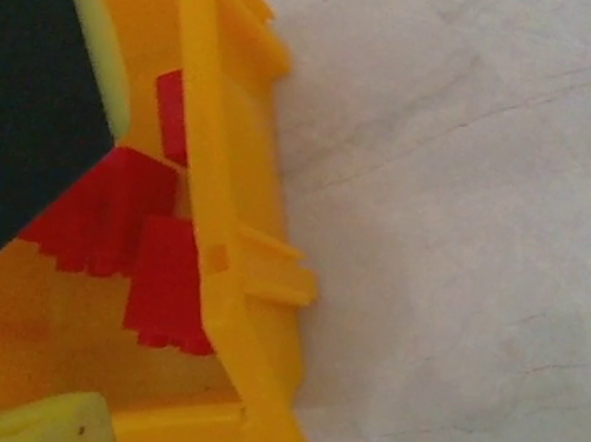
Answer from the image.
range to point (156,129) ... 10.6 inches.
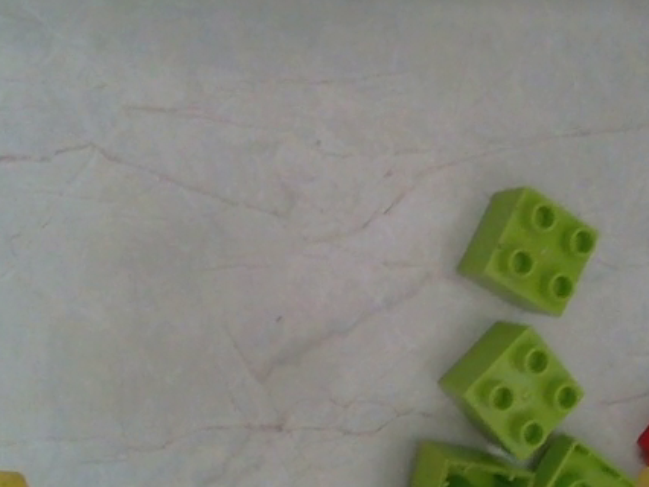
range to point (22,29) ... 6.8 inches.
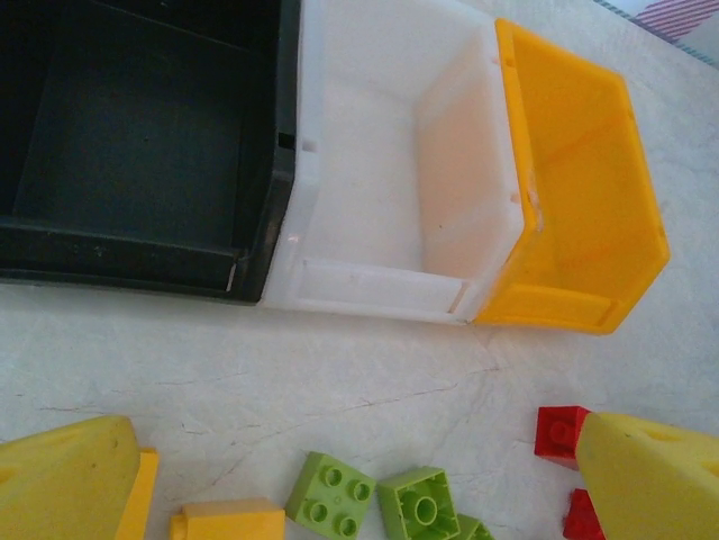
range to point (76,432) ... 3.2 inches.
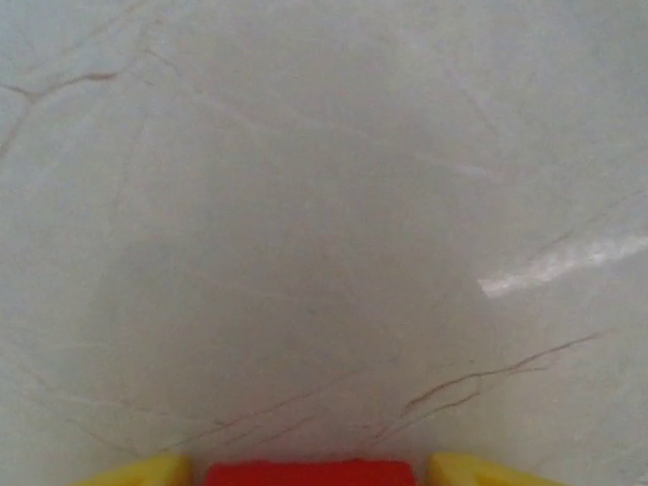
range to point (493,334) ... 3.5 inches.
